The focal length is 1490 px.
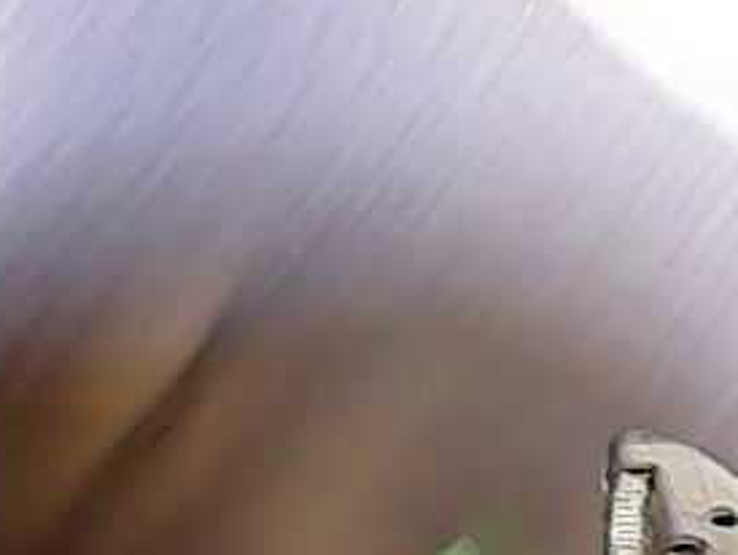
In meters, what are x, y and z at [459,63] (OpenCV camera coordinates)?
(0.013, -0.031, 0.213)

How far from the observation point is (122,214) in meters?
0.23

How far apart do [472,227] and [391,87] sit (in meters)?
0.02

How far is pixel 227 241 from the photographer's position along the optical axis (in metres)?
0.23

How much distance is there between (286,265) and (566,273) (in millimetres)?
42

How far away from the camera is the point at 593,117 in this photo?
8.45 inches

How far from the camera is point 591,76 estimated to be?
214 millimetres

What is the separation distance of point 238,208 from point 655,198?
6.2 centimetres

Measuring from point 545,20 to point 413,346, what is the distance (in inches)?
2.12

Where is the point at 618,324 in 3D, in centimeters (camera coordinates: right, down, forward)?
(3.7, 0.7, 21.9)

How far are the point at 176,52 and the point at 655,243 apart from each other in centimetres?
7.6

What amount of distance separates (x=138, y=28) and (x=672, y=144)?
0.08 m

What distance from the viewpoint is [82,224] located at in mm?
228

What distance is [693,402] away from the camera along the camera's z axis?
8.61 inches

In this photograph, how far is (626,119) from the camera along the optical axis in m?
0.21

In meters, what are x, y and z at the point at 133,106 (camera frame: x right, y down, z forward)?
(-0.036, -0.026, 0.221)

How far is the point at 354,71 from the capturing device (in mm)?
215

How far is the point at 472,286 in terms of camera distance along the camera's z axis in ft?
0.73
